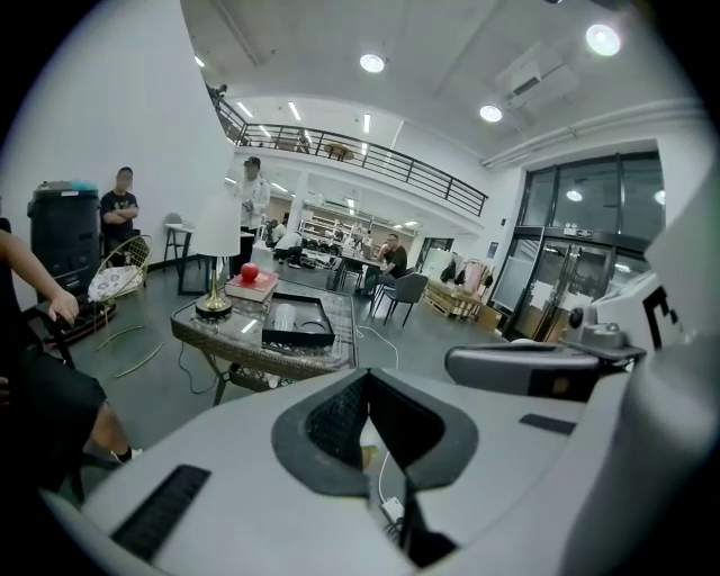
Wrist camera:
- how far away is the point at (x=414, y=199) from the camera in this shot
Report lengths in metres.
- ~4.12m
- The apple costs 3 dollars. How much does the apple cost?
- 3 dollars
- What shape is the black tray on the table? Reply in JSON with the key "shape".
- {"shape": "rectangular"}
- How far back from the lens is the point at (x=488, y=237), in metres?
- ~4.03m
- Could you estimate how far the spot @ (x=284, y=316) is from the camera, in metres?
- ~0.48m
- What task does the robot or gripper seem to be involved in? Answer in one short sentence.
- It seems to be facing a table with a lamp and a tray, perhaps getting ready to handle the items there.
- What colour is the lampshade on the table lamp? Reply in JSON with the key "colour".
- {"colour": "white"}
- Tell me the distance between the spot @ (x=284, y=316) and the point at (x=313, y=298). Report lengths in metres.
- ~0.28m
